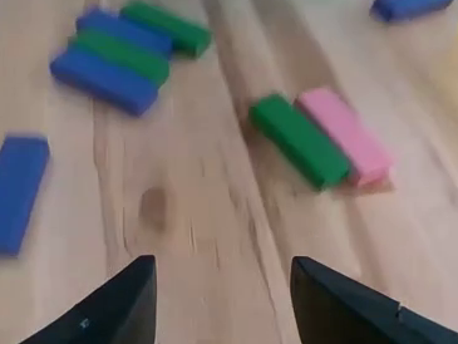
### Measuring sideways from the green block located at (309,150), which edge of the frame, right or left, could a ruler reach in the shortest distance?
Right

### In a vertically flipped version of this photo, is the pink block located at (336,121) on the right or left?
Right

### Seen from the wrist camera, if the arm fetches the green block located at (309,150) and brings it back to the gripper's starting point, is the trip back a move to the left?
Yes

